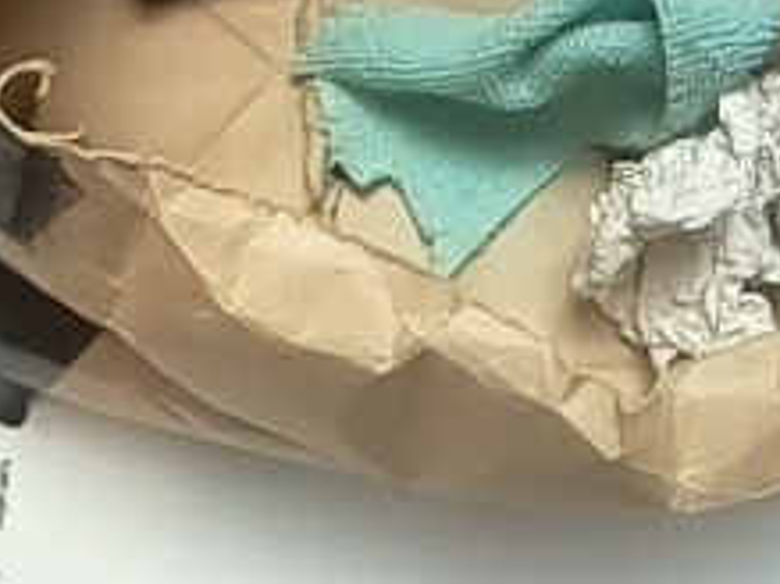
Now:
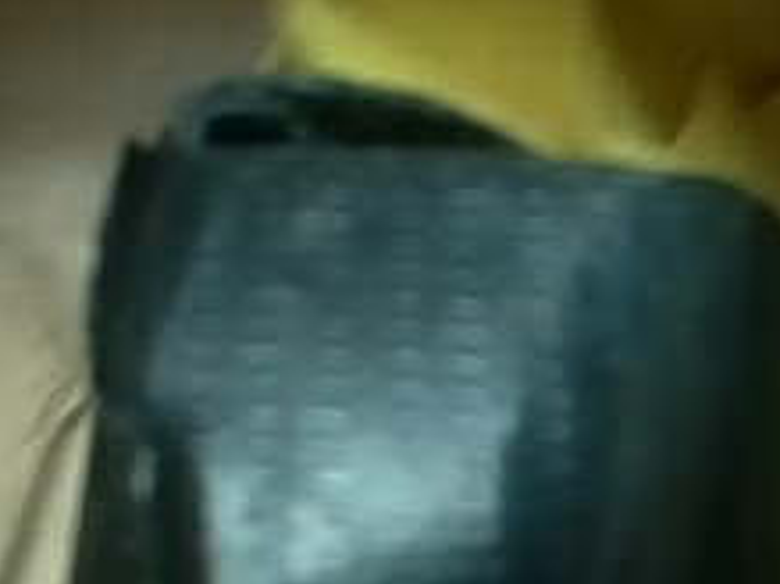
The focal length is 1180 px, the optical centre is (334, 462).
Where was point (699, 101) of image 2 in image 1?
out of view
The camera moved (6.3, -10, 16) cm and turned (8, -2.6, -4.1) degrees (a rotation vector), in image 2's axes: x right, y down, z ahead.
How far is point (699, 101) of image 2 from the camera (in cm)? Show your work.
In image 1: out of view, so can't triangulate
Estimated depth ≈ 14.1 cm
